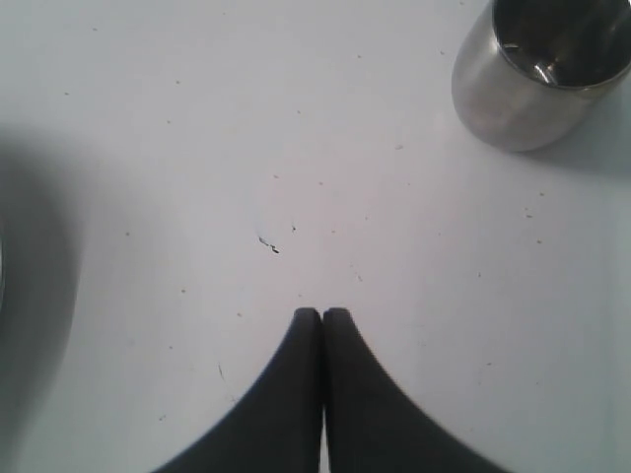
Query: Measured from the camera, is the spot at (287, 65) farther than the spot at (532, 313)? Yes or no?
Result: Yes.
Query: distance camera the spot at (269, 389)
[cm]
Result: 8.1 centimetres.
Query: Report the depth value at the spot at (421, 293). [cm]
Result: 25.6 centimetres.
Query: Range to the spot at (454, 261) in cm?
Result: 26.1 centimetres.
Query: From the spot at (421, 293), how far is the spot at (573, 343) in cm?
Result: 7.8 centimetres.
